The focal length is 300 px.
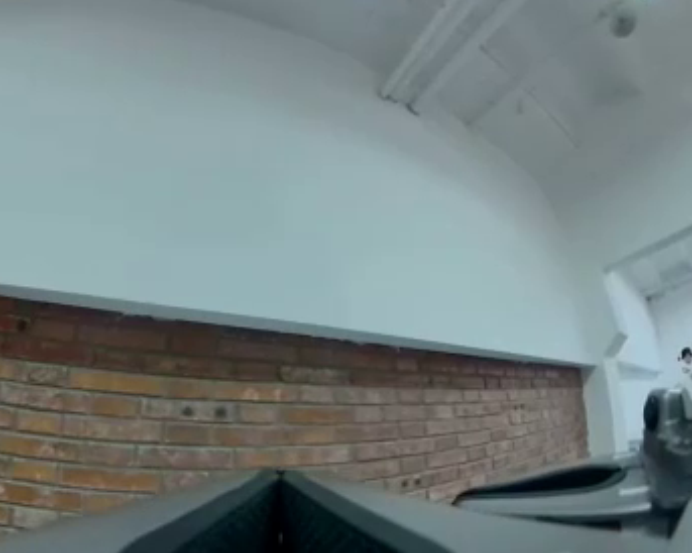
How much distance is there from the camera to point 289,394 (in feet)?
2.536

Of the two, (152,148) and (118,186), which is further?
(152,148)

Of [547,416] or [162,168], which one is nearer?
[162,168]

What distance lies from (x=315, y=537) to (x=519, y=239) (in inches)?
78.24

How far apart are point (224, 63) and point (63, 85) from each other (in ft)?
1.994

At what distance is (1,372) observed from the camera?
39.9 centimetres

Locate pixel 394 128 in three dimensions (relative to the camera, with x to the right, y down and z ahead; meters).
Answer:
(0.248, -0.721, 1.470)

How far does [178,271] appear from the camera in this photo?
0.618 metres

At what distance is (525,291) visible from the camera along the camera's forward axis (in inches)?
59.60

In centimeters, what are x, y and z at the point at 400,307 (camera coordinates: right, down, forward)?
(16.9, 9.4, 94.6)

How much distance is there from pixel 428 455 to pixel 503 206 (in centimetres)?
149.3

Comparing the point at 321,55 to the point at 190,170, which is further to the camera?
the point at 321,55

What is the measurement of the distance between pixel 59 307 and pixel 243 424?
557mm

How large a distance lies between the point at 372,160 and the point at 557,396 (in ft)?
5.495

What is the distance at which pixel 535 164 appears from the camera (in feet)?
8.349

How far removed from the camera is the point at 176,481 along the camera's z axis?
524 mm

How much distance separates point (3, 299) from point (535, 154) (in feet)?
10.923

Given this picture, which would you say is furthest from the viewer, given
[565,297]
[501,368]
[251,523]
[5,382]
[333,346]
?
[565,297]

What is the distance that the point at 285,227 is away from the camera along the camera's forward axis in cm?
83.8

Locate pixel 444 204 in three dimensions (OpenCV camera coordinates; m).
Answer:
(0.443, -0.323, 1.383)

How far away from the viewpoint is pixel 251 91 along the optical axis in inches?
41.16

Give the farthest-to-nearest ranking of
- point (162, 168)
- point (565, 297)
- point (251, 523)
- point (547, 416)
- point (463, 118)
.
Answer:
point (463, 118) → point (565, 297) → point (547, 416) → point (162, 168) → point (251, 523)

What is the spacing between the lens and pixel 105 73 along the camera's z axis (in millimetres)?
749
